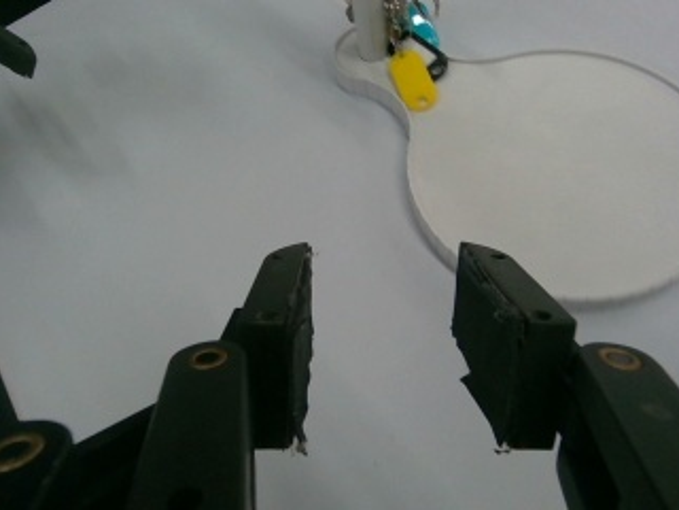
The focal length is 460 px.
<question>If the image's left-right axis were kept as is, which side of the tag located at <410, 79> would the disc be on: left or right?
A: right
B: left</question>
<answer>A</answer>
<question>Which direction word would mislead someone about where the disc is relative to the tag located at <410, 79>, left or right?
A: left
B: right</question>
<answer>A</answer>
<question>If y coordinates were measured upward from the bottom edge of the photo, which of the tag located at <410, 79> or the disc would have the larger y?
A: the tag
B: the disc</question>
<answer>A</answer>
